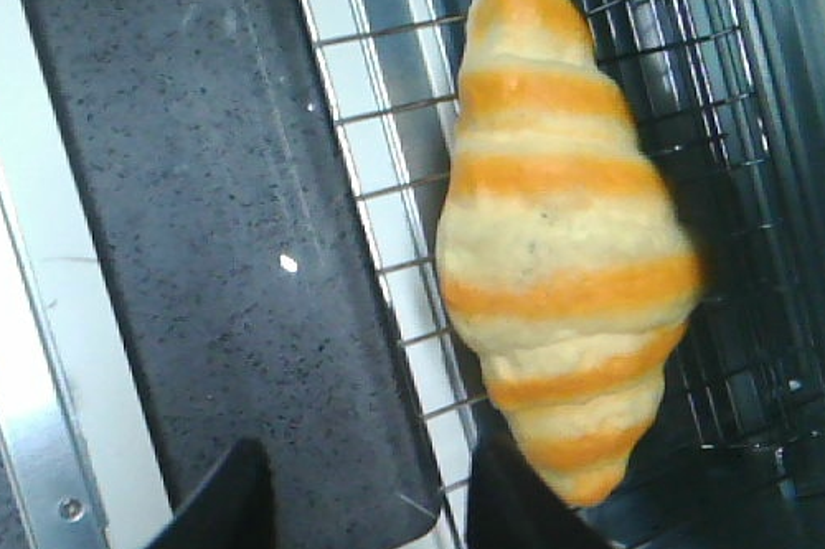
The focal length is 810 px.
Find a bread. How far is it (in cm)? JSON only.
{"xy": [570, 262], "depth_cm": 20.9}
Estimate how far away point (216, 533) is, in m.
0.09
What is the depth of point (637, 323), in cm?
21.5
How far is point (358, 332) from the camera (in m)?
0.31
